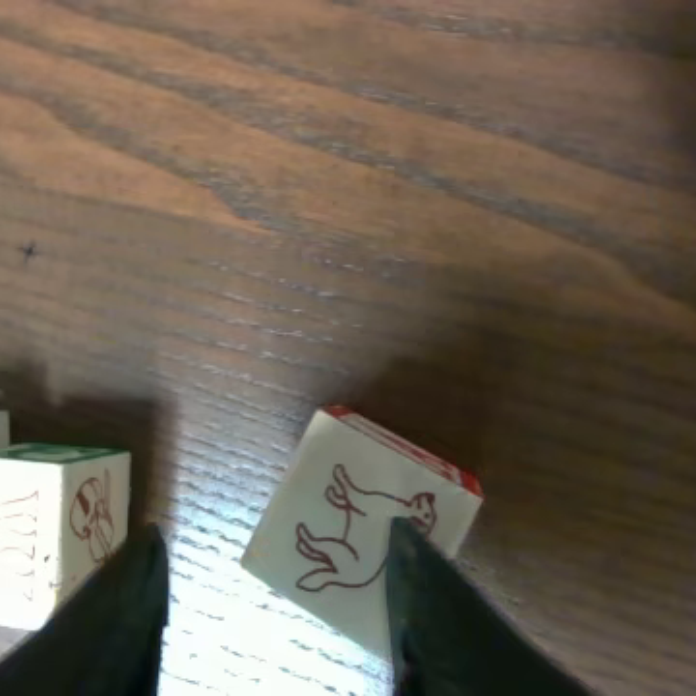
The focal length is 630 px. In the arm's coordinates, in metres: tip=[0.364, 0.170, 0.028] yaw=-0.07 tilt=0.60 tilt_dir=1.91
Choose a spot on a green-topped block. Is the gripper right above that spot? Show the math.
Green-topped block: at (24, 532)
Going straight down, the gripper lands at: (284, 557)
Gap right in the picture ≈ -0.049 m
Gap up in the picture ≈ 0.002 m
Picture right, in the arm's axes = (cos(yaw), sin(yaw)) = (cos(-0.07), sin(-0.07)) = (0.998, -0.070)
Picture up, in the arm's axes = (-sin(yaw), cos(yaw)) = (0.070, 0.998)
Move = gap right * picture right + gap up * picture up = -0.049 * (0.998, -0.070) + 0.002 * (0.070, 0.998) = (-0.049, 0.005) m
Goal = tip + move = (0.364, 0.170) + (-0.049, 0.005) = (0.315, 0.175) m
Distance to move = sqrt((-0.049)^2 + 0.005^2) = 0.049 m
Lined up (within 0.02 m)? 0.049 >= 0.02, so no
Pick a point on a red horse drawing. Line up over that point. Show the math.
Red horse drawing: at (352, 522)
Going straight down, the gripper lands at: (284, 557)
Gap right in the picture ≈ 0.012 m
Gap up in the picture ≈ 0.006 m
Picture right, in the arm's axes = (cos(yaw), sin(yaw)) = (cos(-0.07), sin(-0.07)) = (0.998, -0.070)
Picture up, in the arm's axes = (-sin(yaw), cos(yaw)) = (0.070, 0.998)
Move = gap right * picture right + gap up * picture up = 0.012 * (0.998, -0.070) + 0.006 * (0.070, 0.998) = (0.012, 0.005) m
Goal = tip + move = (0.364, 0.170) + (0.012, 0.005) = (0.376, 0.175) m
Distance to move = sqrt(0.012^2 + 0.005^2) = 0.013 m
Lined up to begin with (within 0.02 m)? 0.013 < 0.02, so yes
